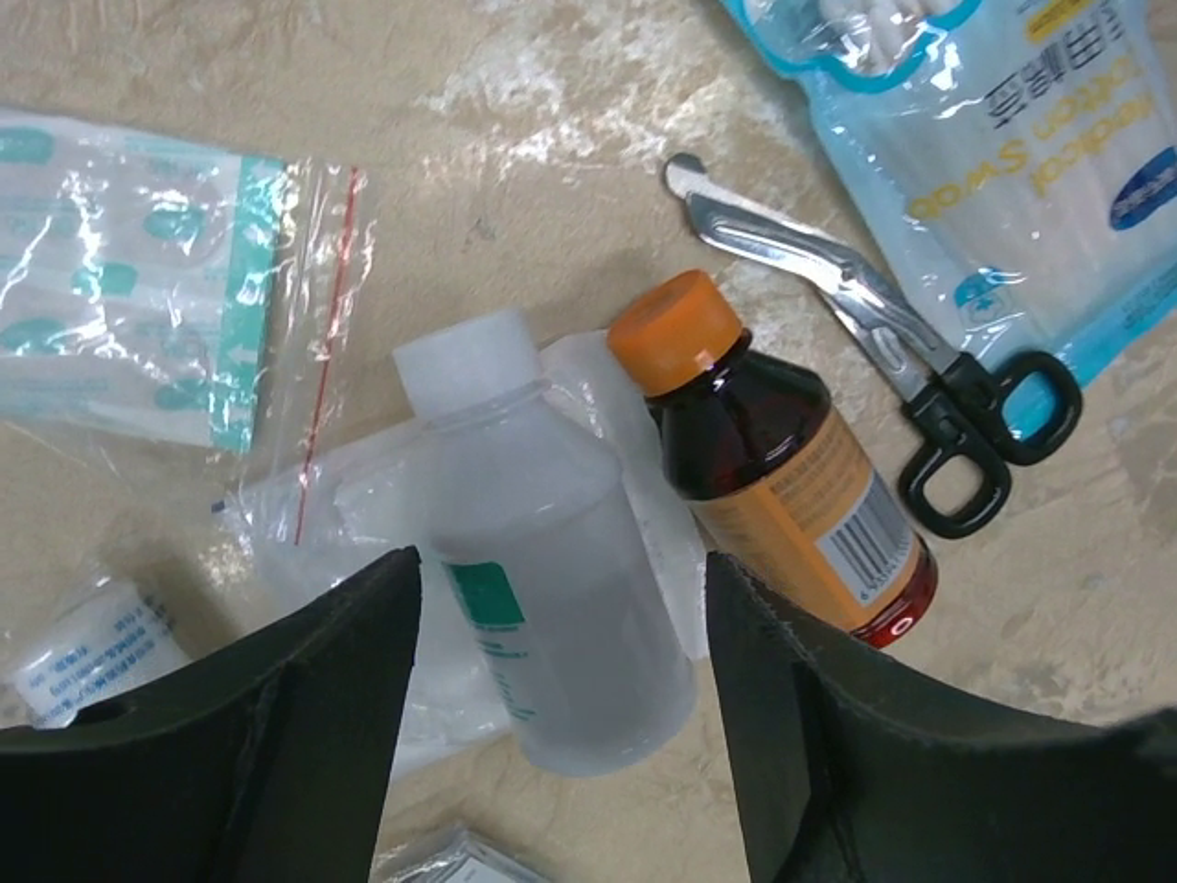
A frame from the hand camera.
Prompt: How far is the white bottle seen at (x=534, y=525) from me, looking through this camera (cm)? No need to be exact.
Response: Close to 14 centimetres.

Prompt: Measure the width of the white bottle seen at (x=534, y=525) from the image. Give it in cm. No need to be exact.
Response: 4 centimetres

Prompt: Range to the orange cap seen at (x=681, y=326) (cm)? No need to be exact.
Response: It's roughly 16 centimetres from the lens.

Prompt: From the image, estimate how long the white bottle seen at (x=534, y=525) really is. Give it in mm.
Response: Best guess, 99 millimetres.

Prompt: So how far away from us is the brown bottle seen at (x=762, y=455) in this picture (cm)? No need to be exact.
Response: Estimated at 16 centimetres.

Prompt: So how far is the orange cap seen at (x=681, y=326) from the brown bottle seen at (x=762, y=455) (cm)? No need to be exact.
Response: About 3 centimetres.

